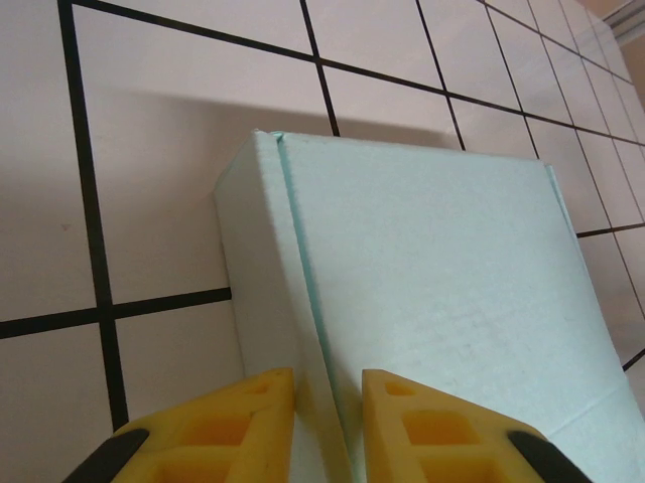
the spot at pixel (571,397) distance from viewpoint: 14.3 cm
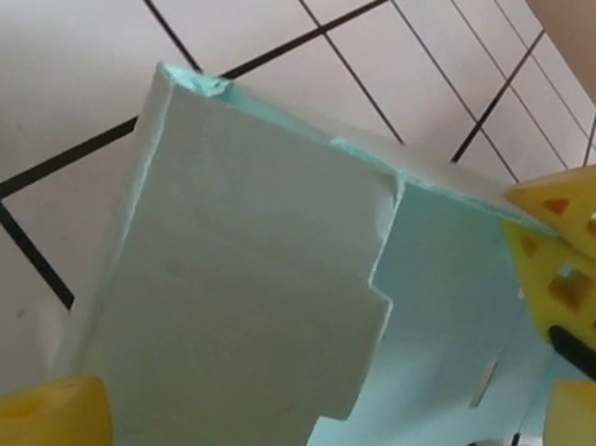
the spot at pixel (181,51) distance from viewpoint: 24.1 cm
